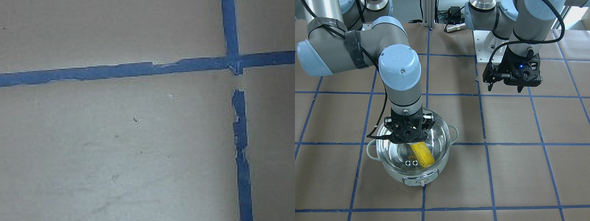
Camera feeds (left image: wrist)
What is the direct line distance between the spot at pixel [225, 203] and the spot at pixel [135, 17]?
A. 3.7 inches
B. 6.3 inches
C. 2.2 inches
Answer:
B.
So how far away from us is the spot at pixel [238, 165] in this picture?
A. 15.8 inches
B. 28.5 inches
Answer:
A.
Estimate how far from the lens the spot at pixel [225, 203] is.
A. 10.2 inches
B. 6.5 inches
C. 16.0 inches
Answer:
C.
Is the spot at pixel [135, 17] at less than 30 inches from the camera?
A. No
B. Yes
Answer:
B.
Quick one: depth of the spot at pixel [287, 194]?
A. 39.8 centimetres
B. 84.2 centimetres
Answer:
A.
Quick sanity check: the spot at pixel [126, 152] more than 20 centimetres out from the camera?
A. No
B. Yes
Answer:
B.
